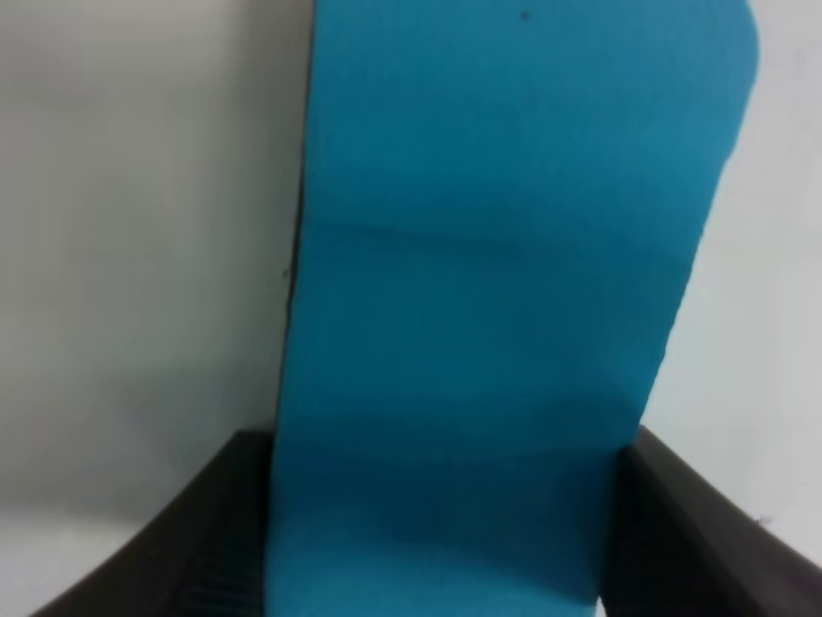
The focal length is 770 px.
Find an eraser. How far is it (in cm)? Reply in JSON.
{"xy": [514, 284], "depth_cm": 10.6}
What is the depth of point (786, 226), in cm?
12.0
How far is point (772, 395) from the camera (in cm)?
13.1
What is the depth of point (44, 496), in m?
0.116
